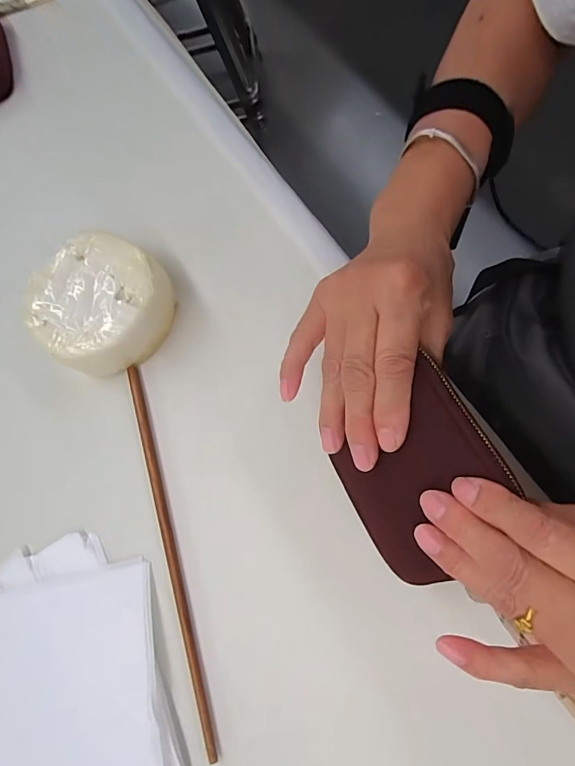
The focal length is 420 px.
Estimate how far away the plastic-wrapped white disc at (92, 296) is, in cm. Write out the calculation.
Edges: (151, 255), (54, 356)
Physical size: about 9.9 cm
Apparent size = sqrt((151 - 54)^2 + (356 - 255)^2) = 140 px
Depth = focal length * physical size / apparent size = 420 * 9.9 / 140 = 29.7 cm
